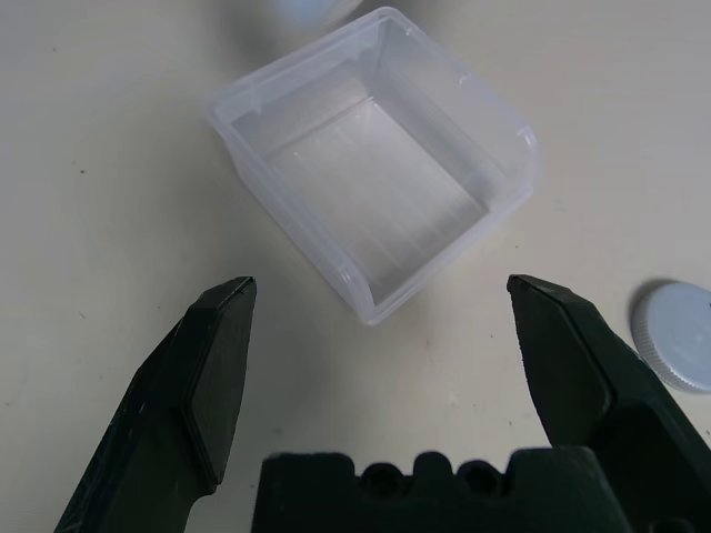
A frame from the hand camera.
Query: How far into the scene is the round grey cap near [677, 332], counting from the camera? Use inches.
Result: 7.4 in
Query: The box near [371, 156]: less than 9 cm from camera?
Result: No
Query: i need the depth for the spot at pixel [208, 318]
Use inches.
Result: 3.8 in
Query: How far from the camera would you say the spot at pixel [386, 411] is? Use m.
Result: 0.167 m
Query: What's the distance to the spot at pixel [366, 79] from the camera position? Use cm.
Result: 22.6 cm
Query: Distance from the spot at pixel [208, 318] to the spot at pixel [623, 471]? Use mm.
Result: 86 mm
